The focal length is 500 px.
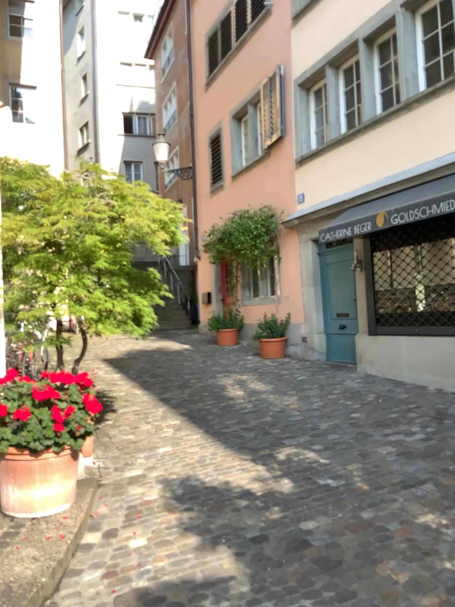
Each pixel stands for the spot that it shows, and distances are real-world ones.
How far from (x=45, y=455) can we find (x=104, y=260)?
137 cm

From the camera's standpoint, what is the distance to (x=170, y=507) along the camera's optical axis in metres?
3.21

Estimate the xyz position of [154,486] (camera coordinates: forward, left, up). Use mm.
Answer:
(3564, 528, -1307)

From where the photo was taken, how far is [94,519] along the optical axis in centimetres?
308

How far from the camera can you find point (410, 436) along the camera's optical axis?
4336 millimetres

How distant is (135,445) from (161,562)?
1.95m

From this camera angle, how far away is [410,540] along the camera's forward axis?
2.67 metres

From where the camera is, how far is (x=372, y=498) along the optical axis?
318 centimetres

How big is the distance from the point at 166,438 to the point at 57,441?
186 centimetres

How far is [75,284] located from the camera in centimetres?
355

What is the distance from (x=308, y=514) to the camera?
3.01 meters

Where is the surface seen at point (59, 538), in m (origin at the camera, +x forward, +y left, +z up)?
(2.70, 0.91, -1.27)

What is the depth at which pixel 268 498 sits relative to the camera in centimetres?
329

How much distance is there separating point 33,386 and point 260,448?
2.09 metres

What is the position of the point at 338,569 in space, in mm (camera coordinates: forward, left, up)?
(2432, -535, -1294)

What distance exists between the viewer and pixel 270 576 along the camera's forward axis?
2398mm
